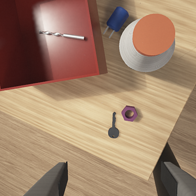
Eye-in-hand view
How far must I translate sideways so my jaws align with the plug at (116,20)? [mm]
right by 18 mm
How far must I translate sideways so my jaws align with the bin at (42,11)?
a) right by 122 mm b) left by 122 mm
b
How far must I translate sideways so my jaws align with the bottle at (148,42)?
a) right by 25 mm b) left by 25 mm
a
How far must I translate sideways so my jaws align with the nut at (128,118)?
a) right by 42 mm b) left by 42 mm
a
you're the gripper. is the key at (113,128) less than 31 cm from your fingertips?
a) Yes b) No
a
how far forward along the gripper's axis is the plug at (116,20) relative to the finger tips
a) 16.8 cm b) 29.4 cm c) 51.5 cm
a
